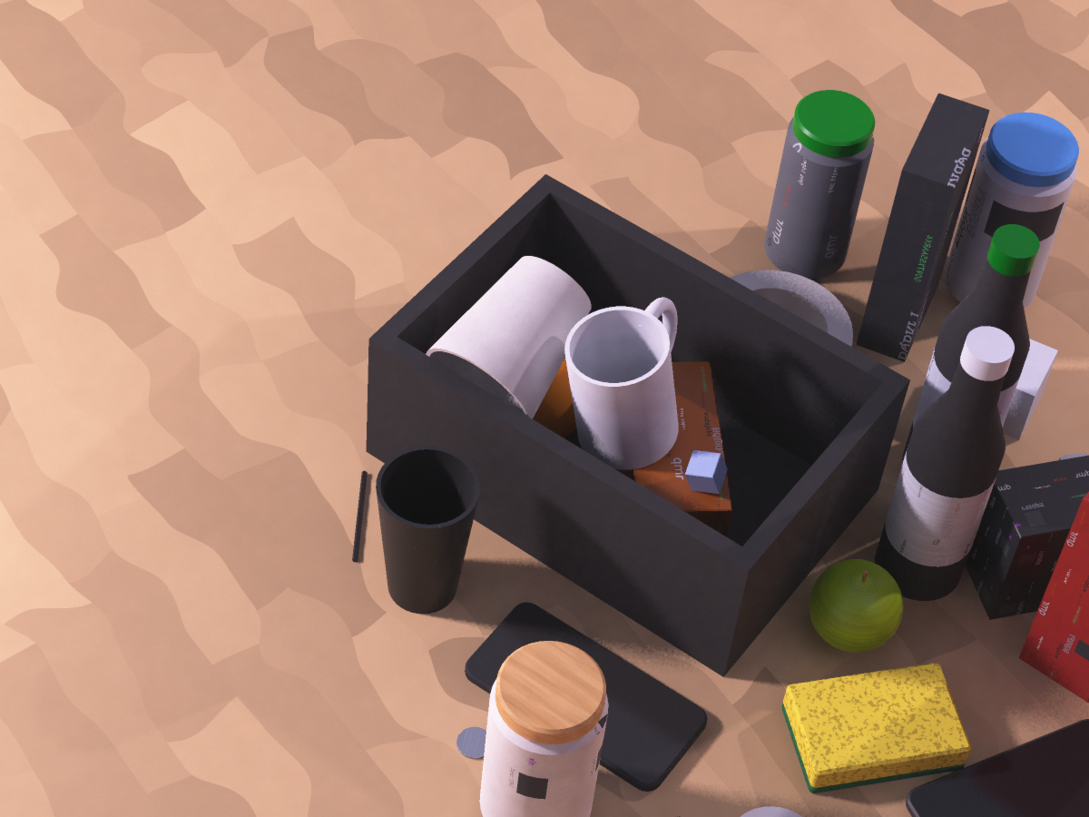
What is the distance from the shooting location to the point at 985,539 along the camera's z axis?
1611mm

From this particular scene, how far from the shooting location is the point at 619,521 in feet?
5.058

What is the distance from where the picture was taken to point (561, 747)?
1.396m

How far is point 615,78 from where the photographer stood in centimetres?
194.2

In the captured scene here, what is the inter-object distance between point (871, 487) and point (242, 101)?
0.596 meters

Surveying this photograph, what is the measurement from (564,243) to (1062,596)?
43.2cm

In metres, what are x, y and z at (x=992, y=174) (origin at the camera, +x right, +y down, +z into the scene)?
(0.319, -0.166, 1.710)

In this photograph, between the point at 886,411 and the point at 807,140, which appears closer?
the point at 886,411

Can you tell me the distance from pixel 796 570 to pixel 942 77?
0.553m

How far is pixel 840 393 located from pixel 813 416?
0.039 metres

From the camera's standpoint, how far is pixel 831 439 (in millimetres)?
1666

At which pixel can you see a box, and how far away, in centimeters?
(921, 225), 166.5 centimeters

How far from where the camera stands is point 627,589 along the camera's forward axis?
1586 millimetres

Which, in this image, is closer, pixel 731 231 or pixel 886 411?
pixel 886 411

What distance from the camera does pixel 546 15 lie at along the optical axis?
1.985 meters

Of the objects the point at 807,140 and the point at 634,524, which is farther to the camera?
the point at 807,140

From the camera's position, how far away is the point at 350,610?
1.593 metres

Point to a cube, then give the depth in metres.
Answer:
[706, 471], 1.564 metres

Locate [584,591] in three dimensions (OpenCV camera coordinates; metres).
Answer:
(0.027, 0.123, 1.617)
